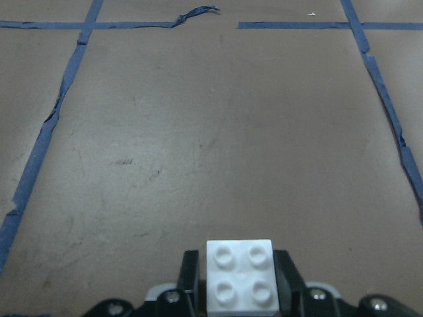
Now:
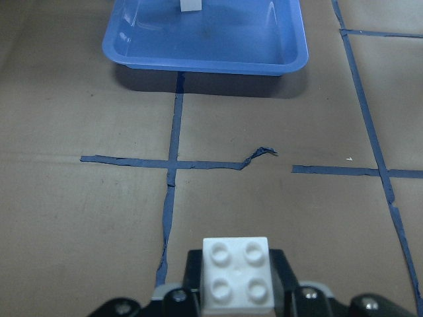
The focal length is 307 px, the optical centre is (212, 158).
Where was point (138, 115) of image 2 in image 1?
out of view
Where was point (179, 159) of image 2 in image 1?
[98, 20]
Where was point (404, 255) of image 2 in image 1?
[383, 103]
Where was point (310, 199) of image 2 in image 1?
[257, 51]
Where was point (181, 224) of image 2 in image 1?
[87, 78]
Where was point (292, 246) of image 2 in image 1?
[229, 96]
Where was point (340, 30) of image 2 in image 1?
out of view
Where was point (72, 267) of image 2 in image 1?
out of view
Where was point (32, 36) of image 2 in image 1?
out of view
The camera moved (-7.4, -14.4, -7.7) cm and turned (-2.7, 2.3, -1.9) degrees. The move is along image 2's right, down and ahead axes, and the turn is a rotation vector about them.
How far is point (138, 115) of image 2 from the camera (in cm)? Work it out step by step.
In image 1: out of view, so can't triangulate
Depth by eye ~ 37.7 cm
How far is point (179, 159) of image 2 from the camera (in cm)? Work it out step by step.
In image 1: (98, 20)
Lens distortion: small
Without the rotation = (98, 20) rotated by (2.7, -2.3, 1.9) degrees = (86, -4)
Shift in y = -4 - 159 = -163 px
Pixels from centre = -4 - 158 = -162 px
Depth = (focal length * move down - pixels from centre * move ahead) / shift = (307 * (-14.4) - (-162) * (-7.7)) / (-163) = (-4420.8 - 1247.4) / (-163) = -5668.2 / (-163) = 34.8 cm
